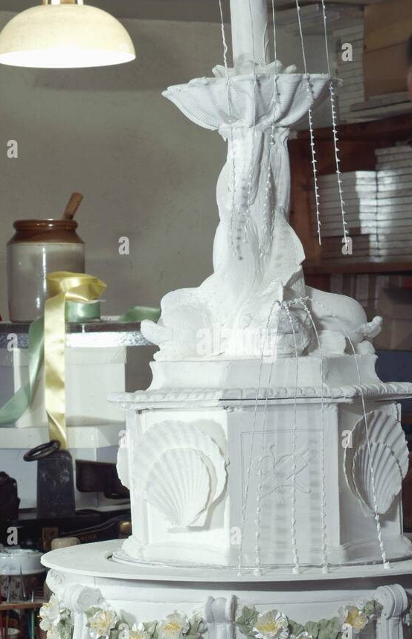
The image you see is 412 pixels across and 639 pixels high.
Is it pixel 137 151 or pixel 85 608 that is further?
pixel 137 151

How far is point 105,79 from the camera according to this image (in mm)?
4550

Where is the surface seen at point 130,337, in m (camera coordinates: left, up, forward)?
(0.18, -0.04, 3.08)

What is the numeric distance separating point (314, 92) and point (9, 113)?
2742 millimetres

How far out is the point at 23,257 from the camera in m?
3.59

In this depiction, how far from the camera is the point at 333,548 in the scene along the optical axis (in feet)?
5.62

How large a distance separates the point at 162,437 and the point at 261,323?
0.21 meters

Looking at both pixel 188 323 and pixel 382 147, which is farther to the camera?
pixel 382 147

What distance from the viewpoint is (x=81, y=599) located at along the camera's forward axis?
1721mm

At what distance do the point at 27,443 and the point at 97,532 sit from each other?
1.59 feet

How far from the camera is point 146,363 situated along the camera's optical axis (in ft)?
10.2

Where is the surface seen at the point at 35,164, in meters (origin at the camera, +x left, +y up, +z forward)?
(0.57, 0.52, 4.44)

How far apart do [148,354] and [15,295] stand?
0.62m

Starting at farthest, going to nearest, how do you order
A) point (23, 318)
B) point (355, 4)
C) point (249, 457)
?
1. point (355, 4)
2. point (23, 318)
3. point (249, 457)

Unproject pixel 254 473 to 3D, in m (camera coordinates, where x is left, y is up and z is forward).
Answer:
(-0.06, -0.20, 1.72)

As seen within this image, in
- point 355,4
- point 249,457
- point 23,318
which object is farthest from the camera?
point 355,4

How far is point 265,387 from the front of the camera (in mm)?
1718

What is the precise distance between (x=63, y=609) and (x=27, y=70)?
9.66ft

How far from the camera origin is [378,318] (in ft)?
6.01

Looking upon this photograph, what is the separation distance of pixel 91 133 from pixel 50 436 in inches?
67.7

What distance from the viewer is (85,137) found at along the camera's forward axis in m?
4.52

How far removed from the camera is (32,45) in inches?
126

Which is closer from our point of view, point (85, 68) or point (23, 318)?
point (23, 318)
